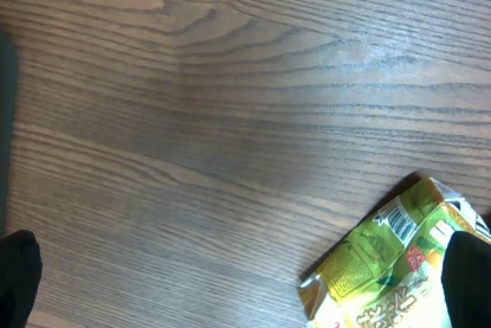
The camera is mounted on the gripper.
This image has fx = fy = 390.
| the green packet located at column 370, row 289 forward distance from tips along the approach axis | 10.9 centimeters. |
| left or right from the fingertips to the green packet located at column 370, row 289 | Right. |
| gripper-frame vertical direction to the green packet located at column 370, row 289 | Down. |
